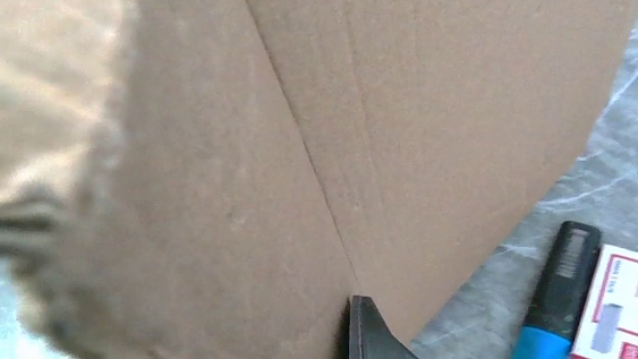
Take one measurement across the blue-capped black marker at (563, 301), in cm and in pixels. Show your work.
Physical size ≈ 2.7 cm
Edges: (534, 292), (582, 307)
Size in the image = √((582 - 534)² + (307 - 292)²) = 50 px
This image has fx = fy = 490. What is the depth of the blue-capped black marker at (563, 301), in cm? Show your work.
Distance = focal length · physical size / size in the image = 490 · 2.7 / 50 = 26.5 cm
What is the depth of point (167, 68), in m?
0.05
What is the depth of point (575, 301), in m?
0.27
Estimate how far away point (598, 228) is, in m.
0.30
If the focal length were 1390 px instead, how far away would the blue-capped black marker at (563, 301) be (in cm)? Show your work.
Distance = focal length · physical size / size in the image = 1390 · 2.7 / 50 = 75.1 cm
